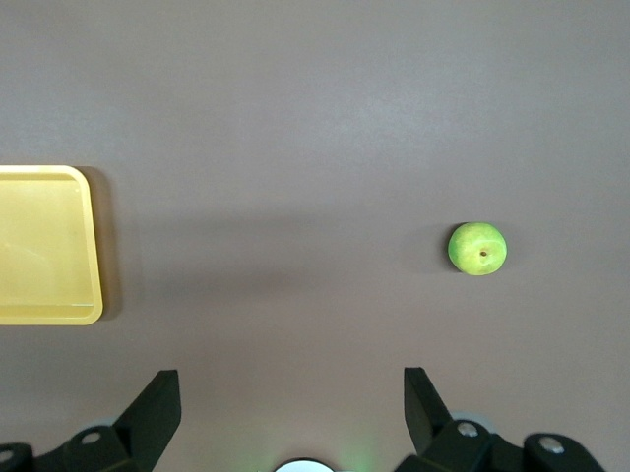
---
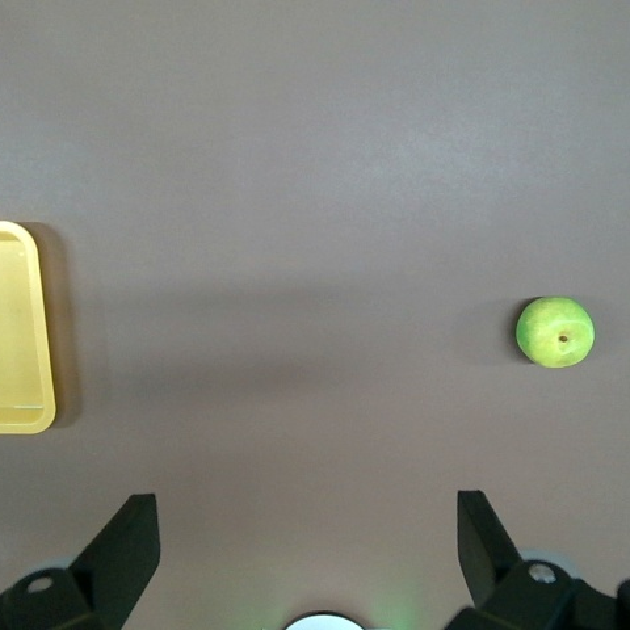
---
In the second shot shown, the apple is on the right.
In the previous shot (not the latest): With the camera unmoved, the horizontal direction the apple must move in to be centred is left.
